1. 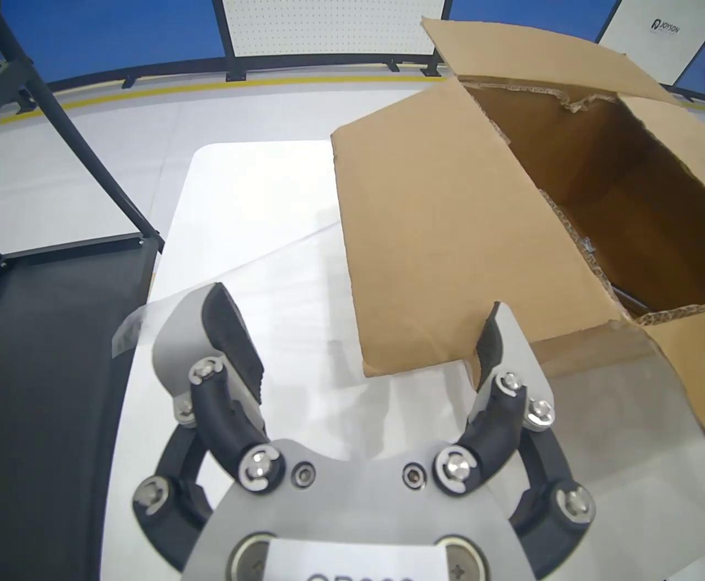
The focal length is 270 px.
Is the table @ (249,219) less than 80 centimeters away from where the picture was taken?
Yep.
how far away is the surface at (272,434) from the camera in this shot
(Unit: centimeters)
21.8 centimeters.
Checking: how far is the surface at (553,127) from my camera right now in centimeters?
26.6 centimeters.
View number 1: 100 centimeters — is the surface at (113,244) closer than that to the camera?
Yep.
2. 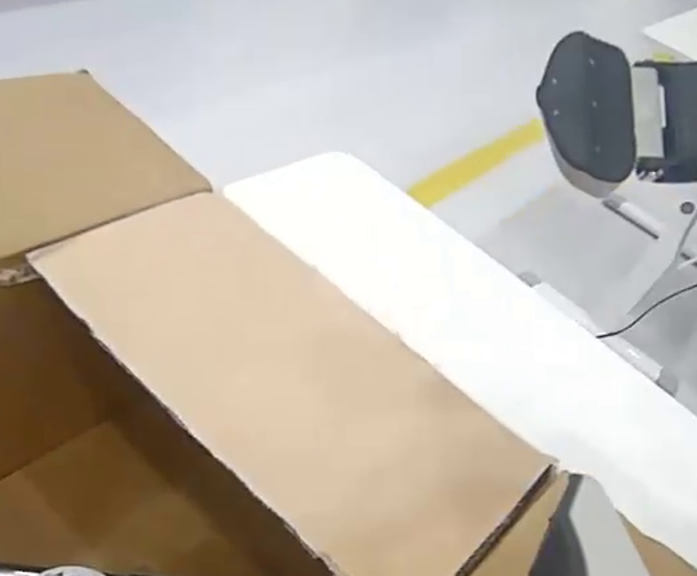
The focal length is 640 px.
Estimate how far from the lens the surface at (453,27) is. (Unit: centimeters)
326.1 centimeters.
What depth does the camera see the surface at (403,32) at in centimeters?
304.2 centimeters.
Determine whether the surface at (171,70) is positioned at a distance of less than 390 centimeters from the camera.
Yep.
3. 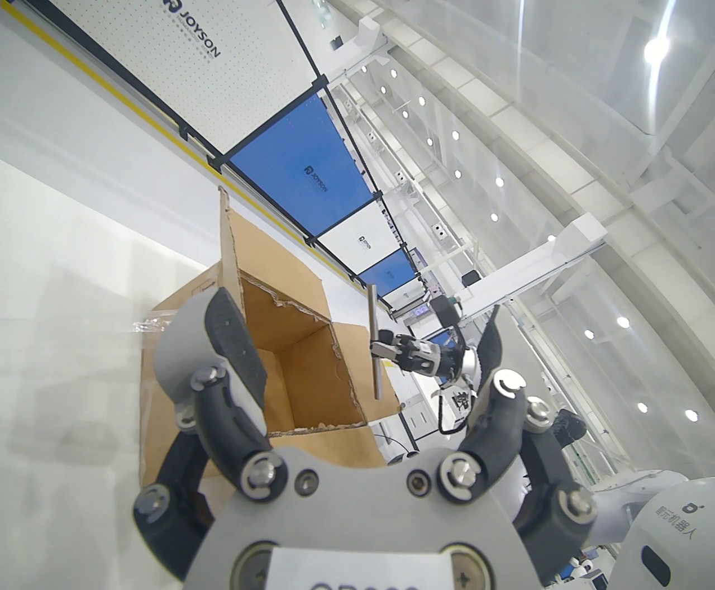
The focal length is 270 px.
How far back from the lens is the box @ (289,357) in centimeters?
60.2 centimeters.
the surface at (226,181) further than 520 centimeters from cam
Nope.
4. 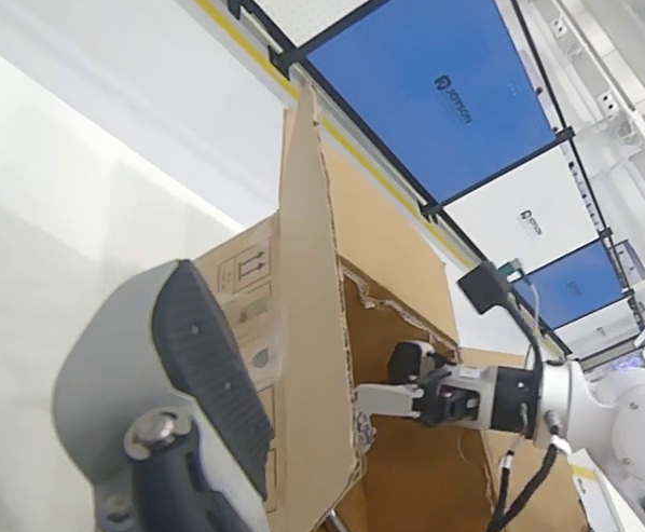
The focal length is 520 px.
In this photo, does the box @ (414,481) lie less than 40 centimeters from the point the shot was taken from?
Nope.
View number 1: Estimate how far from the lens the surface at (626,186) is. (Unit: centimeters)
32.9 centimeters.
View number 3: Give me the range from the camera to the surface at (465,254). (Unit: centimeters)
703.8 centimeters.
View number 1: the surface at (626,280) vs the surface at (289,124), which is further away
The surface at (289,124).
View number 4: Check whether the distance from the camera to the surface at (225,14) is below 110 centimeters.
Nope.
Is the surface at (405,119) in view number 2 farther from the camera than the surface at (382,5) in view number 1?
Yep.
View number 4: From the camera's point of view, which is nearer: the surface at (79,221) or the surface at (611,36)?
The surface at (79,221).
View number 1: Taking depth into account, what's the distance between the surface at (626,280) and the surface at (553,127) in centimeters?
21.0 centimeters.
